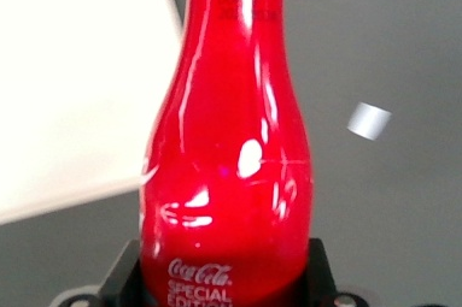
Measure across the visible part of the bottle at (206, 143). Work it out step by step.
Physical span ~ 4.4 cm
Opposite edges: (148, 143), (306, 143)
Span in the image = 306 - 148 = 158 px
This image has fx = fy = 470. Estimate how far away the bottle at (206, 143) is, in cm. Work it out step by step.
Distance from the camera = focal length * physical span / span in the image = 470 * 4.4 / 158 = 13.1 cm
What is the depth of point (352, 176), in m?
0.42
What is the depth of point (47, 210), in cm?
42.3
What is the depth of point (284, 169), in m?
0.12
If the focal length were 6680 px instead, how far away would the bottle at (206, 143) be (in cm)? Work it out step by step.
Distance from the camera = focal length * physical span / span in the image = 6680 * 4.4 / 158 = 186.0 cm
